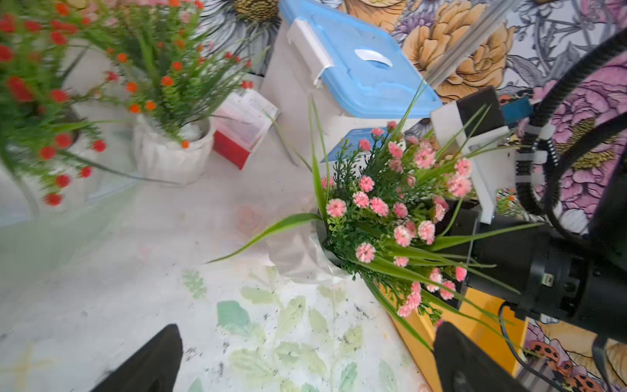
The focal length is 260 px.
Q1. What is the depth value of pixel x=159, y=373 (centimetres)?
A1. 7.7 centimetres

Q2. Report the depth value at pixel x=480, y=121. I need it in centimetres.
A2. 19.1 centimetres

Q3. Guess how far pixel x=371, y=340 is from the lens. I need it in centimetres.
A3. 39.1 centimetres

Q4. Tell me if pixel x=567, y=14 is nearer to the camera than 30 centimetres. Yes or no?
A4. no

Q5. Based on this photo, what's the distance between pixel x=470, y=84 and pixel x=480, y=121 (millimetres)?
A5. 676 millimetres

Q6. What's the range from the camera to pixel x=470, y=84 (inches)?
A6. 28.8 inches

